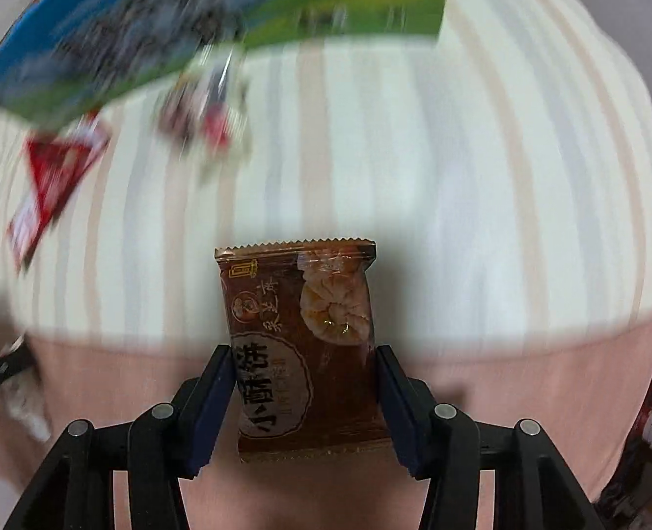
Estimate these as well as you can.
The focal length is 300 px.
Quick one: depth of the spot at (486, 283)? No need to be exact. 123 mm from the camera.
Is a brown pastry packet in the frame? yes
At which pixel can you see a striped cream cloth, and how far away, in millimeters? (452, 186), 127 mm
